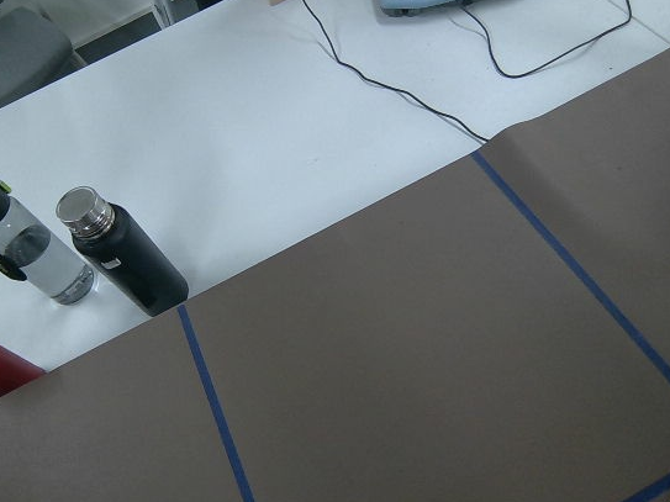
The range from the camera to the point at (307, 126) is 92.9 cm.
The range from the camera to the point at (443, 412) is 55.4 cm.
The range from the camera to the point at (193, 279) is 81.3 cm.
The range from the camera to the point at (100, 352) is 65.9 cm.
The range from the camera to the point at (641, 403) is 52.5 cm.
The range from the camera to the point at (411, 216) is 67.6 cm.
